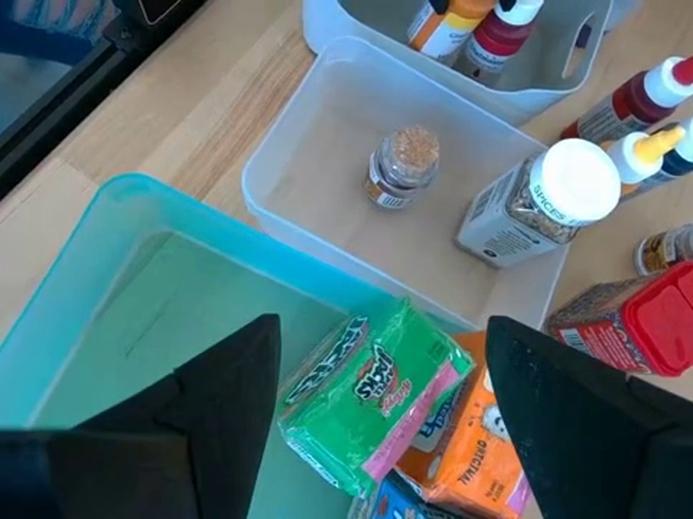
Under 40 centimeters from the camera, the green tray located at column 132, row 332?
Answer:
Yes
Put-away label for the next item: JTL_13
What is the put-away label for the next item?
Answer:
JTL_13
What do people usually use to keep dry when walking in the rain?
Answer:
An umbrella or a raincoat
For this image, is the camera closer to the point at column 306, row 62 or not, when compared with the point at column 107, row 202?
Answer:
No
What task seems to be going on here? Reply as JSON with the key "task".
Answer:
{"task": "sorting packaged food items and bottles into plastic bins"}
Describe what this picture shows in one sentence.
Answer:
A gripper with two dark fingers is over a teal bin beside a green candy-like package, with a clear bin of spice-style jars and several bottles on a light wooden surface nearby.
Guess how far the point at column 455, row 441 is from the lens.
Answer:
18.1 centimeters
